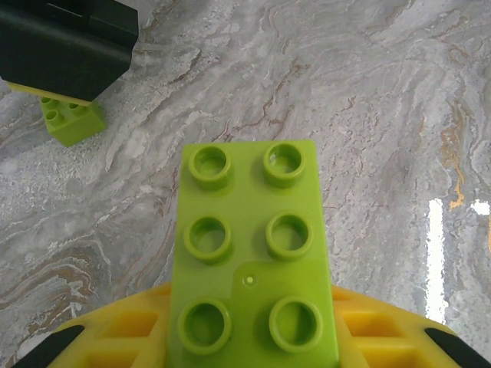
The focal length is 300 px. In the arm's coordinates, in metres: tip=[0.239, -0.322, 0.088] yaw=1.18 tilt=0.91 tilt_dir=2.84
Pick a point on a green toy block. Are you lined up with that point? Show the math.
Green toy block: at (249, 253)
Where the gripper would land, going straight down: (253, 297)
Offset right in the picture: about 0.004 m
Offset up in the picture: about 0.005 m
Picture right, in the arm's axes = (cos(yaw), sin(yaw)) = (cos(1.18), sin(1.18)) = (0.381, 0.925)
Picture up, in the arm's axes = (-sin(yaw), cos(yaw)) = (-0.925, 0.381)
Move = offset right * picture right + offset up * picture up = 0.004 * (0.381, 0.925) + 0.005 * (-0.925, 0.381) = (-0.003, 0.006) m
New position = tip + move = (0.239, -0.322) + (-0.003, 0.006) = (0.236, -0.316) m
Distance to move = sqrt((-0.003)^2 + 0.006^2) = 0.007 m
Lined up (within 0.02 m)? 0.007 < 0.02, so yes
